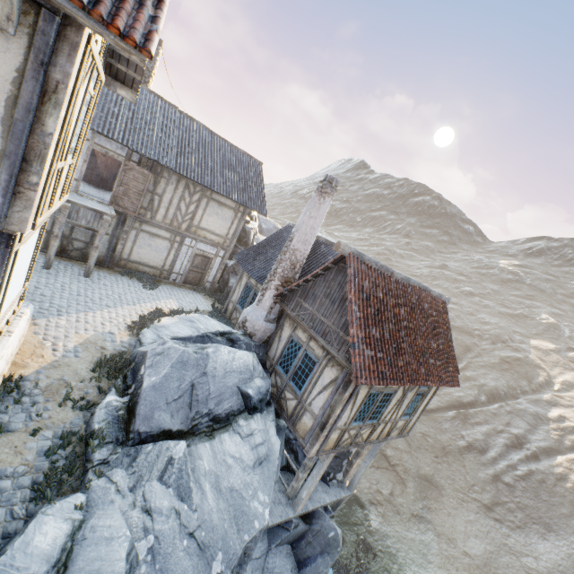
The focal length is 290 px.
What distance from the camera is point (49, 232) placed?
12.7 m

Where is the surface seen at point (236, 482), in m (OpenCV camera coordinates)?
(-1.16, 4.48, 6.59)

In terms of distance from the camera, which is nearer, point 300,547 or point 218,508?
point 218,508

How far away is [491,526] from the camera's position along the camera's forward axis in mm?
20953

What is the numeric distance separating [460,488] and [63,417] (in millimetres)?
28716

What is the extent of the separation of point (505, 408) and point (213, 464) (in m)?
35.8

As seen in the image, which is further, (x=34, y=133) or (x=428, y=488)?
(x=428, y=488)

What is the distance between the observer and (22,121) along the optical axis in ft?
12.3

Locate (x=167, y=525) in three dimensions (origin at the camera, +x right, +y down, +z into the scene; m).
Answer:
(-2.10, 4.18, 5.04)

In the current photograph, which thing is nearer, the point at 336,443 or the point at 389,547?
the point at 336,443

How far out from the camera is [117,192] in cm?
1335

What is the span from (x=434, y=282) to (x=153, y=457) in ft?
215

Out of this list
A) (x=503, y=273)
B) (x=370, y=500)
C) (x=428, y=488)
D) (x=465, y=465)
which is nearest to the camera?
(x=370, y=500)

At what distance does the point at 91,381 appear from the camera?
748 centimetres

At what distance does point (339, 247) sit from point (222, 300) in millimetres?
10555

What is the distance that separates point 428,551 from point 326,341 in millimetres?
20113

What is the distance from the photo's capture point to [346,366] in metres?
8.13

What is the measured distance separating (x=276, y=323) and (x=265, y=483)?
5361 millimetres

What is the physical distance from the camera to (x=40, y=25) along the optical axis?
3514 millimetres

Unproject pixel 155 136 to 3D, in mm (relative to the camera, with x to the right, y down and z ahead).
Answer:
(-6324, -7230, 13812)

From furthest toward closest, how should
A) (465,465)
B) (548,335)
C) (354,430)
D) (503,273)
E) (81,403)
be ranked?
(503,273) > (548,335) > (465,465) > (354,430) > (81,403)

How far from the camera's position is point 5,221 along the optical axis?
164 inches

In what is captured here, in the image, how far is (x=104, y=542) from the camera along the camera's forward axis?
14.6 feet
